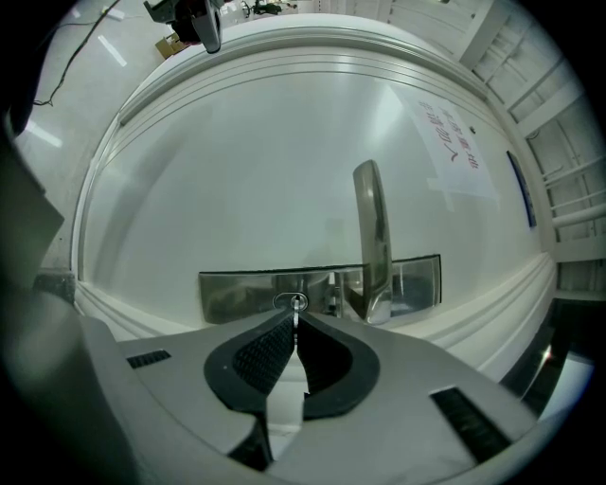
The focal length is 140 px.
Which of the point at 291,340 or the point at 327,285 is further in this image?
the point at 327,285

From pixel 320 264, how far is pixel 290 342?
0.305 ft

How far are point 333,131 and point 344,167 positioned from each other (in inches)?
2.76

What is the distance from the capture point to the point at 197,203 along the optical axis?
0.599 feet

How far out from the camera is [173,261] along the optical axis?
6.82 inches

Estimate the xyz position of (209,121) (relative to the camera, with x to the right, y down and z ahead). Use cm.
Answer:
(-18.5, -23.7, 20.4)

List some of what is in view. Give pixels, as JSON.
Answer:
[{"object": "key", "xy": [296, 307]}]

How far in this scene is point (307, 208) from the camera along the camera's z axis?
0.573 ft

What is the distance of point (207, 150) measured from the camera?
19.4 centimetres

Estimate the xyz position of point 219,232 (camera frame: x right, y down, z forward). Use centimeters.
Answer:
(-11.2, -1.1, 17.6)

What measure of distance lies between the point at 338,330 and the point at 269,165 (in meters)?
0.204

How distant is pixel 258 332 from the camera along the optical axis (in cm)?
6.5

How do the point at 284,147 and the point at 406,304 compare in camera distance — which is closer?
the point at 406,304

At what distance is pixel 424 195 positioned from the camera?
0.557ft

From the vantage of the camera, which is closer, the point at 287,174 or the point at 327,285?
the point at 327,285

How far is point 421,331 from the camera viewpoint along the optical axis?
0.129 metres

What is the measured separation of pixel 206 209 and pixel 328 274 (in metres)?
0.187

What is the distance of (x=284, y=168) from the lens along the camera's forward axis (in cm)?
18.3
